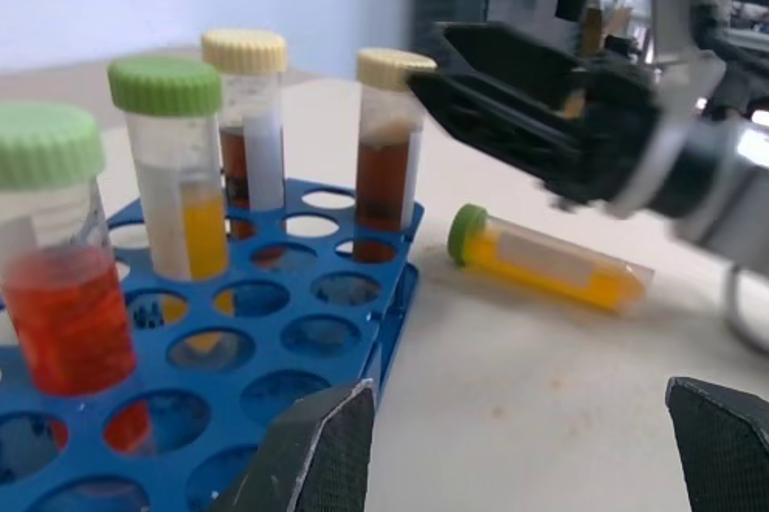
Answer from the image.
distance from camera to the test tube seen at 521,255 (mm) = 346
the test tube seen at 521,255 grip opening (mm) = 28
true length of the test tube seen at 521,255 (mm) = 113
